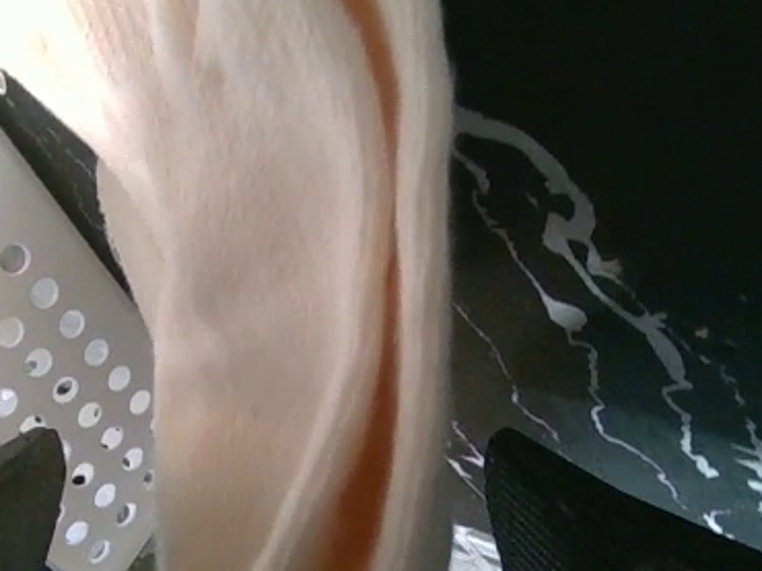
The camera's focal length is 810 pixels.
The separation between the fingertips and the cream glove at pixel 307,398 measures 4.6 cm.
